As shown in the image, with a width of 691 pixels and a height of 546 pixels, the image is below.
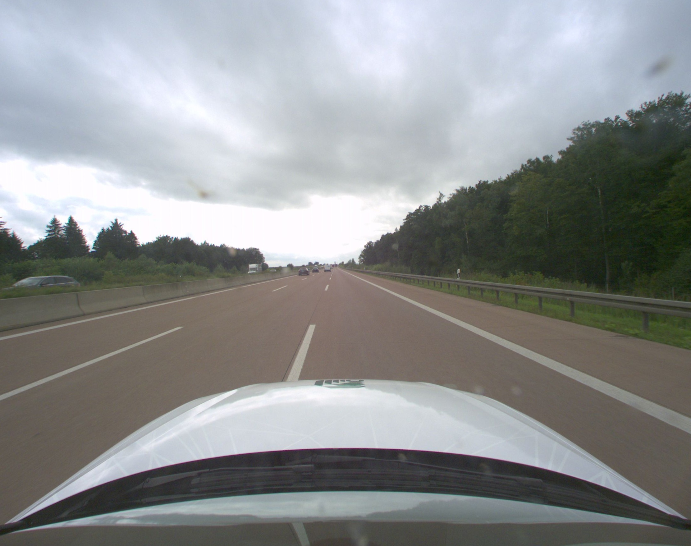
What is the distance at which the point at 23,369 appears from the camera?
4563 mm

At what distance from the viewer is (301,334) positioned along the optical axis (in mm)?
6878

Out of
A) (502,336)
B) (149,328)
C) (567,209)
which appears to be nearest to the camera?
(502,336)

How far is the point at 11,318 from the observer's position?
7.91 metres

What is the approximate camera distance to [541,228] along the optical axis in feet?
175

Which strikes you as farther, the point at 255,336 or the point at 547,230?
the point at 547,230

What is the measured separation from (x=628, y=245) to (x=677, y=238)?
6.40m

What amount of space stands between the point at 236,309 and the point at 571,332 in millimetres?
9985

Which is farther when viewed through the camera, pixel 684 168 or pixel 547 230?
pixel 547 230

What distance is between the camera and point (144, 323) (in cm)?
849

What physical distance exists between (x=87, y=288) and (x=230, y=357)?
9522mm

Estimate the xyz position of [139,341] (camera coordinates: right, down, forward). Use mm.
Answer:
(-4403, 1435, 6278)

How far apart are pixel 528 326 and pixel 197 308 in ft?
35.9

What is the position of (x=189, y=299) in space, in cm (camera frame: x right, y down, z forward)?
(-813, 133, 1529)

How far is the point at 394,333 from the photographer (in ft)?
22.4

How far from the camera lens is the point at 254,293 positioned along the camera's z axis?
721 inches

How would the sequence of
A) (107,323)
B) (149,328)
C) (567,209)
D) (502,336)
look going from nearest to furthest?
(502,336)
(149,328)
(107,323)
(567,209)

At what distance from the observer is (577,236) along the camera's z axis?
1985 inches

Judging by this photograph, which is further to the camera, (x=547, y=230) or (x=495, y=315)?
(x=547, y=230)

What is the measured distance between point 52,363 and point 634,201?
198 feet

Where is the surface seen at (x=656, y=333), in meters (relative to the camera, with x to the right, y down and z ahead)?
(6.60, 1.26, 6.71)

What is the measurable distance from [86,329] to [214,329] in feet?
11.8

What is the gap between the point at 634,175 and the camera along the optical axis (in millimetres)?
42647
